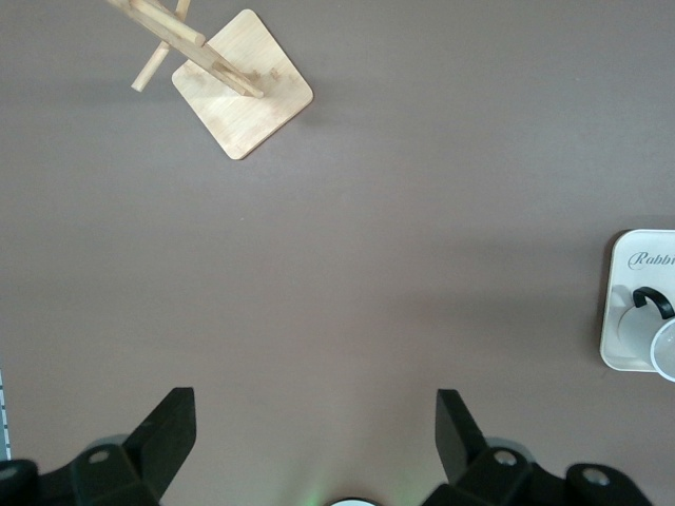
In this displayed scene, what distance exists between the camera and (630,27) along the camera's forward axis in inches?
22.15

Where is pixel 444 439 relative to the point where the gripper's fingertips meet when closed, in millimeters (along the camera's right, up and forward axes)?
(45, 2, -30)

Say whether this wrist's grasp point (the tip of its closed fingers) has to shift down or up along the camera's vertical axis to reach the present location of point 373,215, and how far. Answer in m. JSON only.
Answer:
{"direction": "up", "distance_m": 0.127}

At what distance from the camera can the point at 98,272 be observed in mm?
684

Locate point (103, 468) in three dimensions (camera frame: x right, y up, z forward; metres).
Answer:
(-0.060, -0.053, 0.102)

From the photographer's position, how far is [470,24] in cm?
57.8

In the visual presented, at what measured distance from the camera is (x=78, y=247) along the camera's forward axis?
680 millimetres

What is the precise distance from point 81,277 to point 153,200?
189mm

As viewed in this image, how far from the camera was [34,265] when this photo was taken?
0.69 m

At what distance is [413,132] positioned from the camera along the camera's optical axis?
60.8 centimetres

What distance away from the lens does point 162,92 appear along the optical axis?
0.63m

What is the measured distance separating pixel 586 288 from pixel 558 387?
16.6 centimetres

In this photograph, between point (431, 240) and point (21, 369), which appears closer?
point (431, 240)

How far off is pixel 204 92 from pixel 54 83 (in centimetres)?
24.7

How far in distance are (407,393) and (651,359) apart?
1.127ft

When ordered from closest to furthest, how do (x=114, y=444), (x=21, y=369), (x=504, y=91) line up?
(x=114, y=444) → (x=504, y=91) → (x=21, y=369)

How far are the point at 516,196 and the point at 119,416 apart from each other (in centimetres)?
76.7

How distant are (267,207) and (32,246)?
41.4cm

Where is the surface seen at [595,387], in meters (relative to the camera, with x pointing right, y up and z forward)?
(0.407, -0.208, 0.647)

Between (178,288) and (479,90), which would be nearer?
(479,90)

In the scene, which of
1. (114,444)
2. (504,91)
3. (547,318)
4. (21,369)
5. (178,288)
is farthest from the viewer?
(21,369)

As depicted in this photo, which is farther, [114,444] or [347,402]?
[347,402]

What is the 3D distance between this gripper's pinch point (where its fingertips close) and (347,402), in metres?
0.55

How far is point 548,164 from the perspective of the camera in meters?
0.60

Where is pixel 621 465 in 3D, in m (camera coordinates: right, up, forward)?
(0.460, -0.341, 0.664)

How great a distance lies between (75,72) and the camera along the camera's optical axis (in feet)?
2.08

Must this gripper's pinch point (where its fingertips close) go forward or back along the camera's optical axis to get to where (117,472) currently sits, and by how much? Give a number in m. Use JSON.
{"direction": "back", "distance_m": 0.064}
